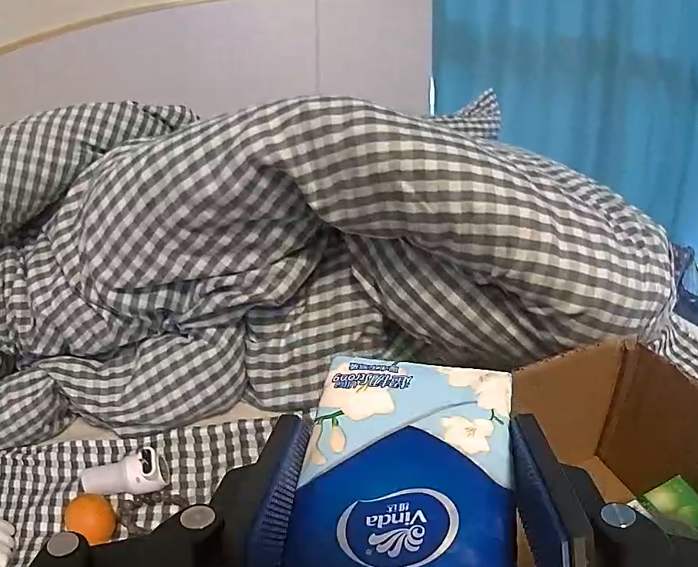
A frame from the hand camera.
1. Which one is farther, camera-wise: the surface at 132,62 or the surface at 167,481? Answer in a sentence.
Checking the surface at 132,62 against the surface at 167,481, the farther from the camera turns out to be the surface at 132,62.
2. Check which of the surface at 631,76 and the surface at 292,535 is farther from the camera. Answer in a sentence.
Of the surface at 631,76 and the surface at 292,535, the more remote from the camera is the surface at 631,76.
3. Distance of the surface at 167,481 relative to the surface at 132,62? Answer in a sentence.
A string stretched from the surface at 132,62 to the surface at 167,481 would measure 1127 millimeters.
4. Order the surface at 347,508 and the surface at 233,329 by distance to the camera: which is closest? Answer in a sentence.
Between the surface at 347,508 and the surface at 233,329, the one more in the foreground is the surface at 347,508.
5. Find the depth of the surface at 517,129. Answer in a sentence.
The range from the camera to the surface at 517,129 is 1506 millimeters.
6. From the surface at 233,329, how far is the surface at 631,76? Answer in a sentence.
The segment joining the surface at 233,329 and the surface at 631,76 has a length of 1767 millimeters.
